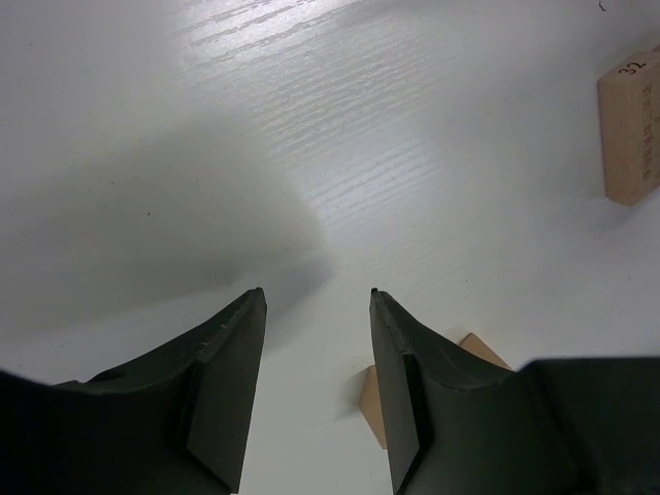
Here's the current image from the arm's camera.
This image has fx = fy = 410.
Operator: What's the distance from my viewpoint to point <257, 444>? (Unit: m) No need to be exact.
Robot: 0.21 metres
Operator: depth from camera for point <212, 448>
(Unit: m) No need to be exact.
Robot: 0.09 metres
Operator: So how far away from us is point <205, 264> in this picture? (Unit: m) No need to be exact.
Robot: 0.15 metres
Operator: Can you tell how far point <140, 229> is from the camera? (Unit: m) No need to be exact.
Robot: 0.13 metres
Operator: Is the gap between the camera and point <499, 195> smaller than 0.1 metres?
Robot: nope
Operator: What's the distance to point <56, 58> from the camera position? (Unit: m) No need to be exact.
Robot: 0.11 metres
Operator: I want to know how far point <268, 123> is from the camera. (Unit: m) No need to be exact.
Robot: 0.14 metres
Operator: In the actual world, point <257, 444> is how far from point <212, 448>? (Unit: m) No need to be exact.
Robot: 0.13 metres
